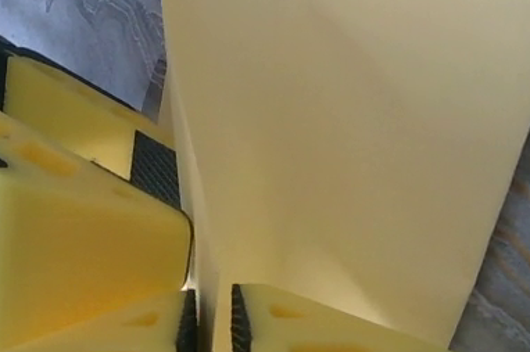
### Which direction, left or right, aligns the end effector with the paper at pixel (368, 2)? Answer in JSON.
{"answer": "right"}

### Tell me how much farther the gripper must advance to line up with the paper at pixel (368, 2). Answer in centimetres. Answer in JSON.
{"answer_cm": 3}

